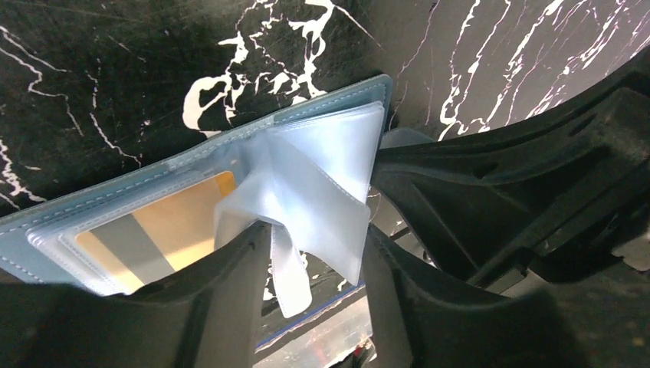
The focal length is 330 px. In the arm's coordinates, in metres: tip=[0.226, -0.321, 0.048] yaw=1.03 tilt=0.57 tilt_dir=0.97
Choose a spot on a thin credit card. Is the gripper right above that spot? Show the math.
Thin credit card: at (152, 241)
Going straight down, the gripper lands at: (313, 226)
Error right in the image ≈ -0.063 m
Error up in the image ≈ 0.006 m, after correcting for the viewing angle (in raw pixels, the point is below the landing spot)
Image right, in the arm's axes = (cos(yaw), sin(yaw)) = (cos(1.03), sin(1.03)) = (0.515, 0.857)
Image up, in the arm's axes = (-sin(yaw), cos(yaw)) = (-0.857, 0.515)
Move = error right × image right + error up × image up = -0.063 × (0.515, 0.857) + 0.006 × (-0.857, 0.515) = (-0.038, -0.051) m
New position = tip + move = (0.226, -0.321) + (-0.038, -0.051) = (0.188, -0.372) m
Length of the move = √((-0.038)² + (-0.051)²) = 0.064 m
Lined up (within 0.02 m)? 0.064 ≥ 0.02, so no
